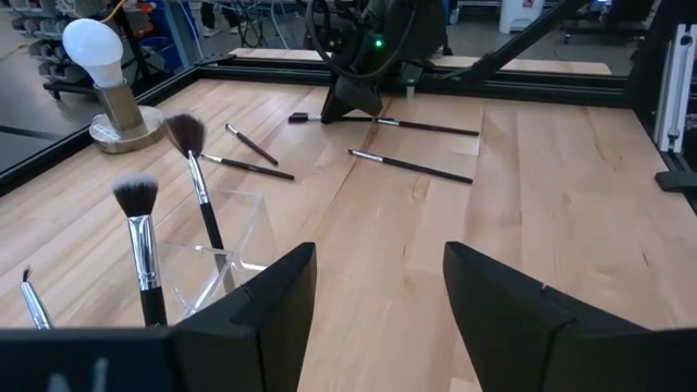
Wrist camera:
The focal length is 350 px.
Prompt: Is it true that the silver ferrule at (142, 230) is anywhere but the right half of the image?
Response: yes

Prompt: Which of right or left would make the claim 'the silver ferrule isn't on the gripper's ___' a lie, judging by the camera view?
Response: left

